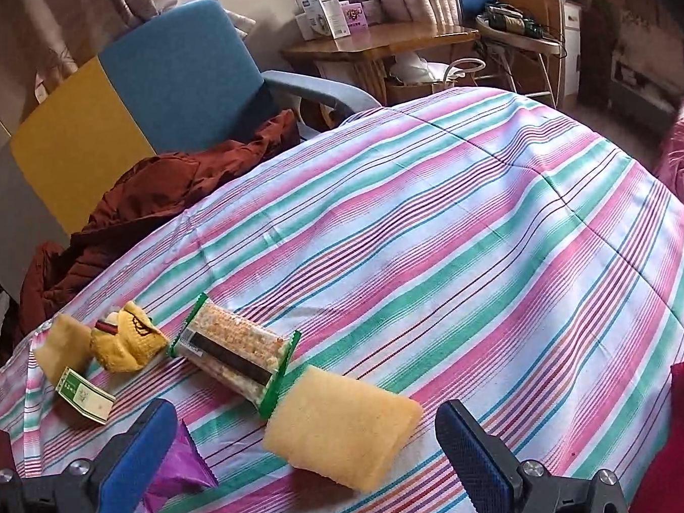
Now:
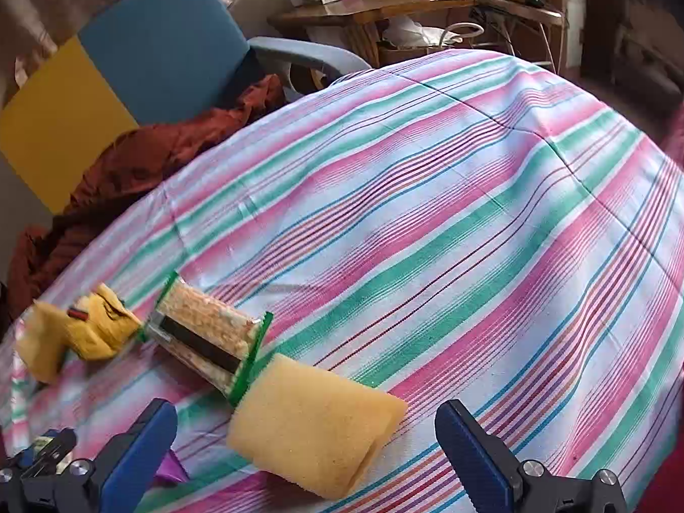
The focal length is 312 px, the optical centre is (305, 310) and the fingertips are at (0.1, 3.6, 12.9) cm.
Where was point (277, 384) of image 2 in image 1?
[310, 390]
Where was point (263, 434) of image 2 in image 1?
[298, 434]
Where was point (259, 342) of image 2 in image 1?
[289, 358]
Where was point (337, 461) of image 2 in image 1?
[366, 455]
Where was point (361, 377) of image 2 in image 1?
[383, 386]
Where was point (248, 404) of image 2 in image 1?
[283, 408]
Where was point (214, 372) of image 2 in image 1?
[246, 384]
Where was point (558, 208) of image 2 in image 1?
[552, 236]
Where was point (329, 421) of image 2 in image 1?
[357, 422]
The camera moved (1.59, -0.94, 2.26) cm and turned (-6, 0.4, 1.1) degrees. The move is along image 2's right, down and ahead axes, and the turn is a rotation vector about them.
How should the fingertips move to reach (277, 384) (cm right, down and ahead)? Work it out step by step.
In image 1: (310, 390)
Lens distortion: small
Corrected for the turn = (310, 390) rotated by (6, -0.4, -1.1) degrees = (309, 356)
Disparity in x = 309 - 277 = 32 px
Pixels from centre = 309 - 305 = 4 px
Depth = (focal length * move right - pixels from centre * move ahead) / disparity = (312 * 1.59 - 4 * 2.26) / 32 = (496.08 - 9.04) / 32 = 487.04 / 32 = 15.2 cm
Right of the camera = (x - centre x) * depth / focal length = (277 - 305) * 15.2 / 312 = -1.4 cm
Down from the camera = (y - centre y) * depth / focal length = (384 - 310) * 15.2 / 312 = 3.6 cm
From the fingertips = (right, down, depth) - fingertips = (-1.4, 3.6, 15.2) - (0.1, 3.6, 12.9) = (-1.5, 0.0, 2.3) cm
Between the fingers? no
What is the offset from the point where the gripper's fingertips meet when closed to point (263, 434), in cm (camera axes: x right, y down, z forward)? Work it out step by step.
In image 1: (298, 434)
Lens distortion: small
Corrected for the turn = (298, 434) rotated by (6, -0.4, -1.1) degrees = (298, 398)
Disparity in y = 398 - 434 = -36 px
Pixels from centre = 398 - 310 = 88 px
Depth = (focal length * move down - pixels from centre * move ahead) / disparity = (312 * (-0.94) - 88 * 2.26) / (-36) = (-293.28 - 198.88) / (-36) = -492.16 / (-36) = 13.7 cm
Right of the camera ≈ -2.0 cm
Down from the camera ≈ 5.8 cm
From the fingertips = (right, down, depth) - fingertips = (-2.0, 5.8, 13.7) - (0.1, 3.6, 12.9) = (-2.1, 2.2, 0.8) cm
Between the fingers? no
